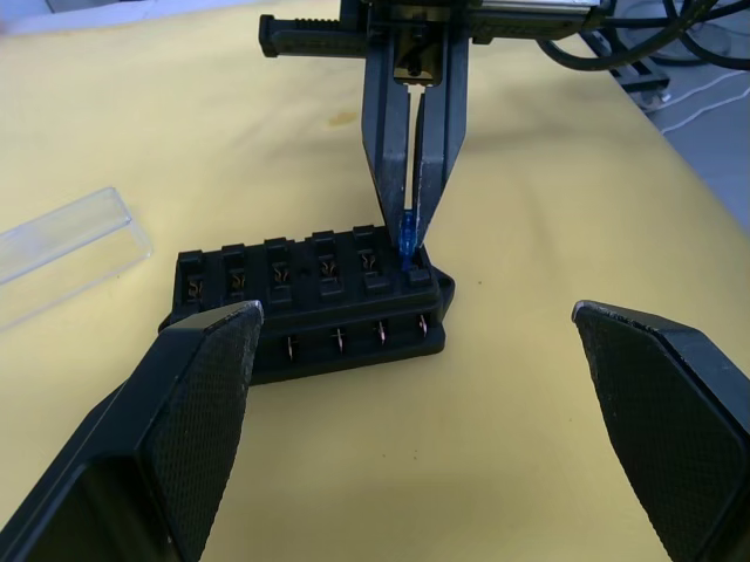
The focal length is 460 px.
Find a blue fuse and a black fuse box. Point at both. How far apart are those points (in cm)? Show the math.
Blue fuse: at (407, 237), depth ~ 15.3 cm
Black fuse box: at (342, 307), depth ~ 14.9 cm
Offset across the image ~ 3.1 cm
Depth offset = 15.3 - 14.9 = 0.4 cm
Distance = sqrt(offset across the image**2 + depth offset**2) = sqrt(3.1**2 + 0.4**2) = 3.1 cm
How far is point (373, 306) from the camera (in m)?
0.150
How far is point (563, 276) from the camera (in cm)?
17.9
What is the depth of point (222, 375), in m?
0.079
